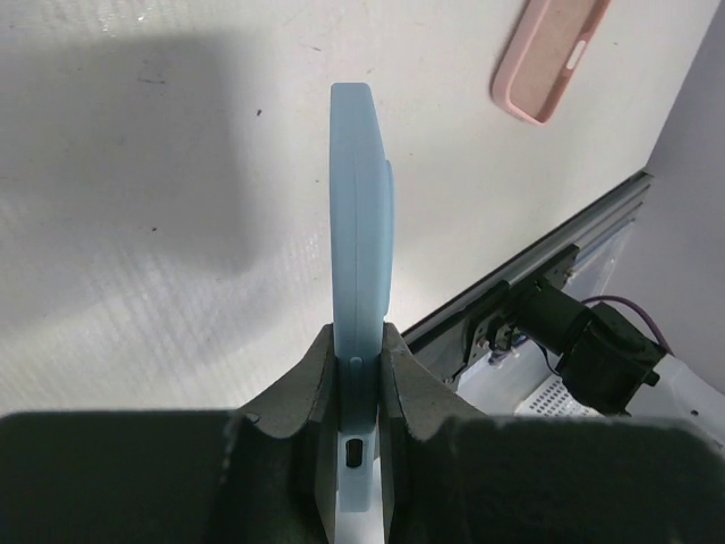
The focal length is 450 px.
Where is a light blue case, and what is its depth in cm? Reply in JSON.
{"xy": [360, 175], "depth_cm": 9.5}
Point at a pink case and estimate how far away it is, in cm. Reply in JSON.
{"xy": [555, 31], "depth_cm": 28.0}
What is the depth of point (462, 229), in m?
0.340
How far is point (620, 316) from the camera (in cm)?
44.5
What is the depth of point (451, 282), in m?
0.376
